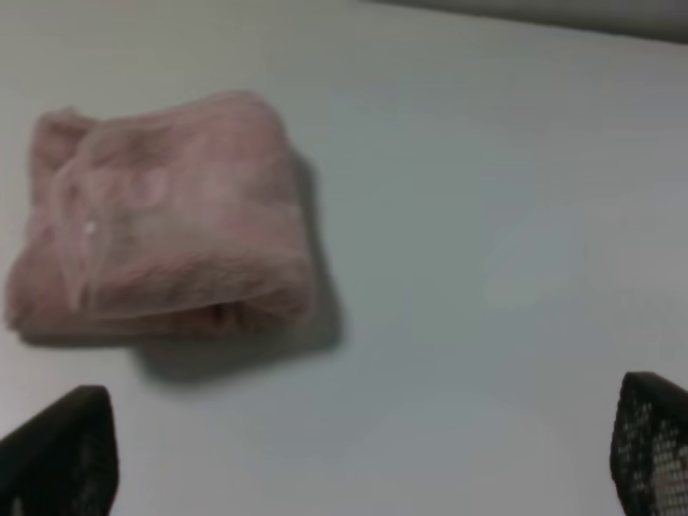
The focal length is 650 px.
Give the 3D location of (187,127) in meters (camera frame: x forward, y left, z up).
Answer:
(0.456, 0.110, 0.092)

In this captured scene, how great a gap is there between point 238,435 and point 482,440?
0.473 ft

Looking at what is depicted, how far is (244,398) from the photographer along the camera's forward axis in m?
0.395

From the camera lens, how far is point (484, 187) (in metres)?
0.513

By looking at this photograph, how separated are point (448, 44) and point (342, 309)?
12.29 inches

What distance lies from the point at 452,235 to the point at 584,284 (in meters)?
0.098

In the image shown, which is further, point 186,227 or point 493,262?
point 493,262

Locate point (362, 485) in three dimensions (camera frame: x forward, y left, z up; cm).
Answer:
(37.2, -0.9, -12.7)

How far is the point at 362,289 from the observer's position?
44.7 cm

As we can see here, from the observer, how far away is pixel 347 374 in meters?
0.410

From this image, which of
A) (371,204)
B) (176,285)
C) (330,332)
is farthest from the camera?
(371,204)

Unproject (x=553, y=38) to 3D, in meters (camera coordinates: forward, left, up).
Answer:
(0.638, -0.199, 0.214)

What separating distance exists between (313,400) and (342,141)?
0.739ft

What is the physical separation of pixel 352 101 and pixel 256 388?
0.274m

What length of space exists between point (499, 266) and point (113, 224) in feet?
0.862

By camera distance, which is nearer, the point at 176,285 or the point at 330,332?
the point at 176,285

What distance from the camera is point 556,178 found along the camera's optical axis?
0.525m

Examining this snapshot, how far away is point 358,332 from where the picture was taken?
42.8 centimetres

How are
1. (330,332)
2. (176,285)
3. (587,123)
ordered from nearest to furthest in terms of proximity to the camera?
(176,285), (330,332), (587,123)

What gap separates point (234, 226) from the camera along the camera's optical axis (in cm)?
40.6

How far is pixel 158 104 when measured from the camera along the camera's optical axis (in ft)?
1.765

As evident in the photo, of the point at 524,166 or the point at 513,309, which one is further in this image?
the point at 524,166

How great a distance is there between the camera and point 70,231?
1.431ft
